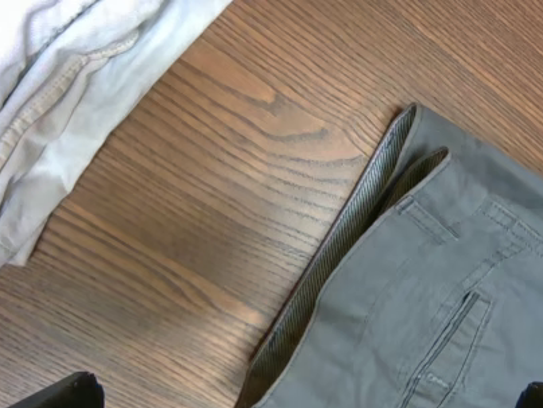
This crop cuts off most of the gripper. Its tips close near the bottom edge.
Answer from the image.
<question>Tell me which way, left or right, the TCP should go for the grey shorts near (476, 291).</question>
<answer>right</answer>
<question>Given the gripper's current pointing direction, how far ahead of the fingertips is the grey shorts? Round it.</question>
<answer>20 cm</answer>
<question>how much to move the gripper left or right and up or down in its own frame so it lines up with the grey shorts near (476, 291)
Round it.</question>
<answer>right 12 cm and down 10 cm</answer>
